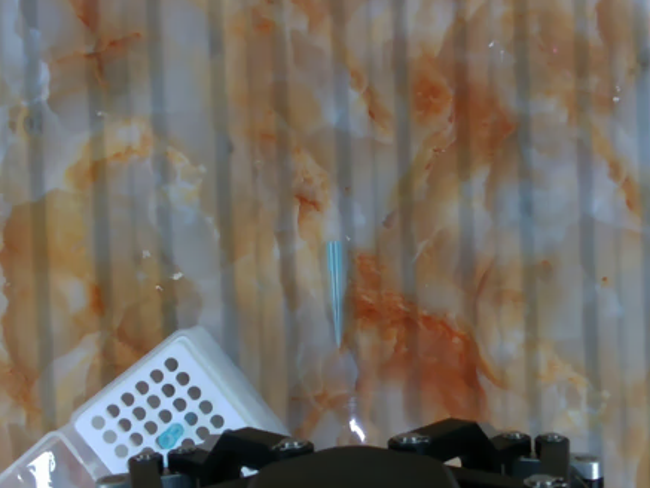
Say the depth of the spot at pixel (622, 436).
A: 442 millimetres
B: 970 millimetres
A
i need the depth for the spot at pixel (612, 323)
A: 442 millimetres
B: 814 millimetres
A
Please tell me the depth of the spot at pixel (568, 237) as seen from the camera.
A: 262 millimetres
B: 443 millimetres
B
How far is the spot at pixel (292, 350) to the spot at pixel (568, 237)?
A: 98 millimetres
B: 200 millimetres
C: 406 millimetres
B
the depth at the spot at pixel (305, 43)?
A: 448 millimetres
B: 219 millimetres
A
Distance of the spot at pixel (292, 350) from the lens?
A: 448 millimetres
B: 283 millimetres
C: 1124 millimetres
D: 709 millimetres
A
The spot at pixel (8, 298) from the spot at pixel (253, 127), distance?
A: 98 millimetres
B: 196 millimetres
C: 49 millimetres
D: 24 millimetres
B
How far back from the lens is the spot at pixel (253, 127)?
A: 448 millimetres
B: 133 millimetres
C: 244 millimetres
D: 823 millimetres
A
